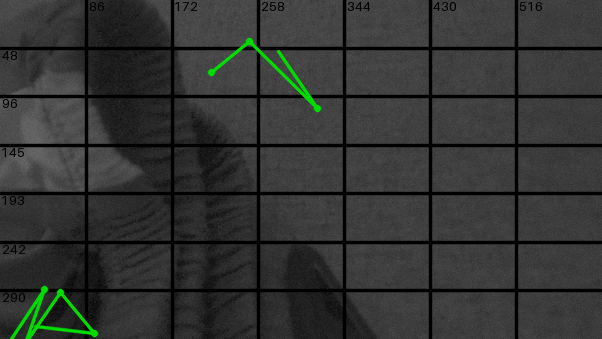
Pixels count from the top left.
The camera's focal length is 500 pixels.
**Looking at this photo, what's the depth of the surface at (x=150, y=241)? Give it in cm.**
8.7 cm

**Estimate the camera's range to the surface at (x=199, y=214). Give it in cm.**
9.6 cm

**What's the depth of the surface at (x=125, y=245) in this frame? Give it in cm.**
8.6 cm

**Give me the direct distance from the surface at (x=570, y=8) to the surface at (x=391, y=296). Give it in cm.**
9.8 cm

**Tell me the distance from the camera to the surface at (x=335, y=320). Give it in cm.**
8.5 cm

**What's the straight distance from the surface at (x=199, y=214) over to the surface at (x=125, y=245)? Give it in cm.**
1.6 cm

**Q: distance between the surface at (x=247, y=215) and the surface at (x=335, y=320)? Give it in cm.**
2.9 cm

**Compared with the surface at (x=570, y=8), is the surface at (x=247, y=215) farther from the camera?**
No

